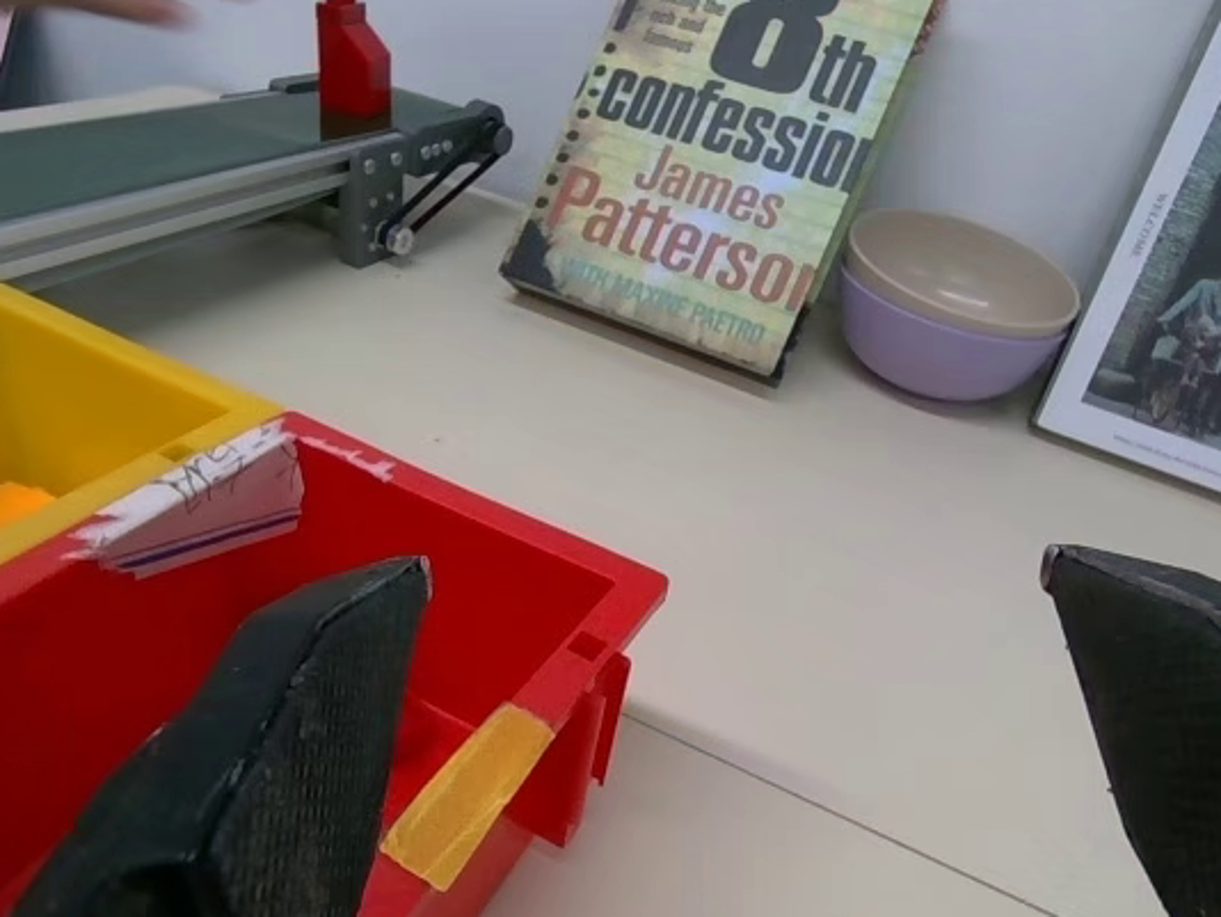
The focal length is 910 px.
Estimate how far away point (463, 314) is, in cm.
52.5
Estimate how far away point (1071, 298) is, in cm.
52.6
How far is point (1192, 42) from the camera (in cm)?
50.9
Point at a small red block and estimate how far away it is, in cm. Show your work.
Pixel: (348, 53)
Edge pixels: (318, 54), (389, 54)
Size in the image = 389 - 318 = 71 px
Real size ≈ 4.1 cm
Distance from the camera = focal length * real size / size in the image = 910 * 4.1 / 71 = 52.5 cm
